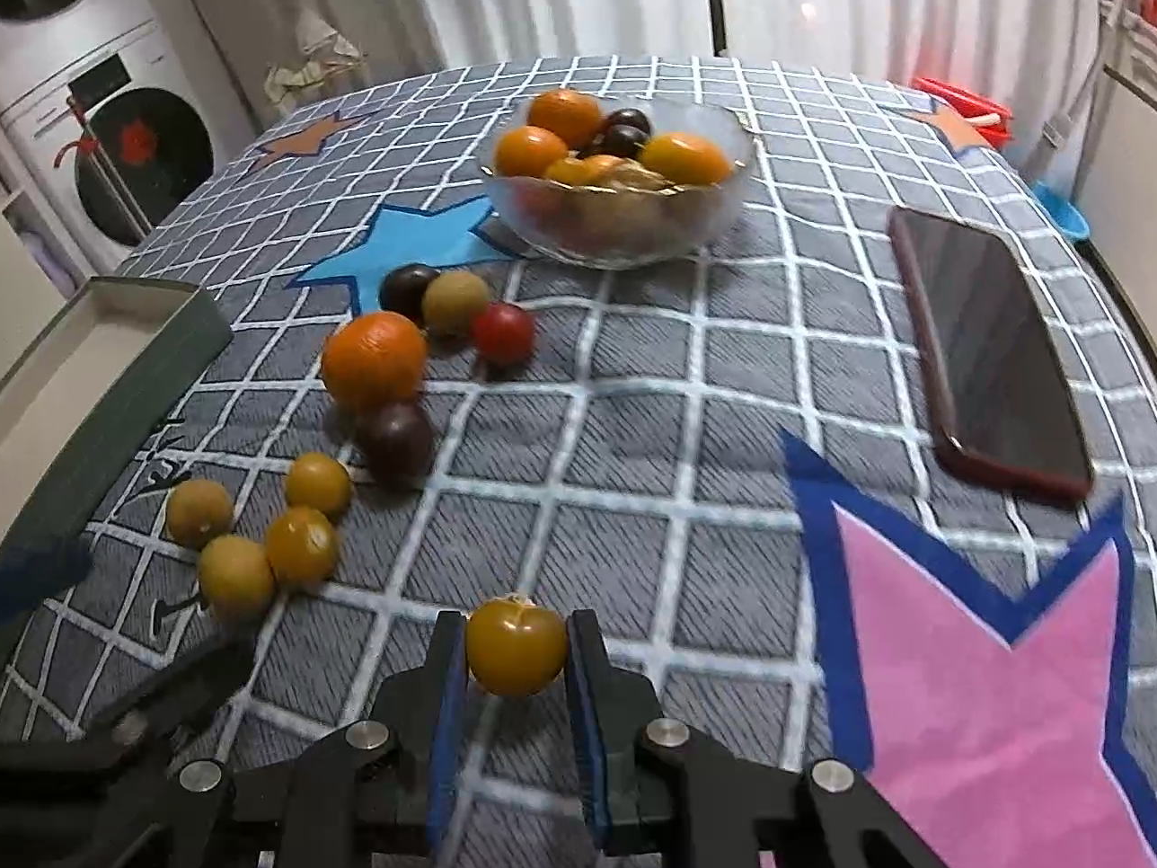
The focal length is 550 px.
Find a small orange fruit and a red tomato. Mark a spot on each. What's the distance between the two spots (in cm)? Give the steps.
Small orange fruit: at (374, 361), depth ≈ 17.9 cm
Red tomato: at (504, 332), depth ≈ 18.9 cm
Gap across the image ≈ 4.5 cm
Depth gap = 18.9 - 17.9 = 1.0 cm
Distance = √(gap across the image² + depth gap²) = √(4.5² + 1.0²) = 4.6 cm
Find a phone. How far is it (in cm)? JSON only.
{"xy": [967, 337], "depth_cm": 15.6}
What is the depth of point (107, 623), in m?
0.175
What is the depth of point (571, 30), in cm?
106.9
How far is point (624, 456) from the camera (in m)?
0.168
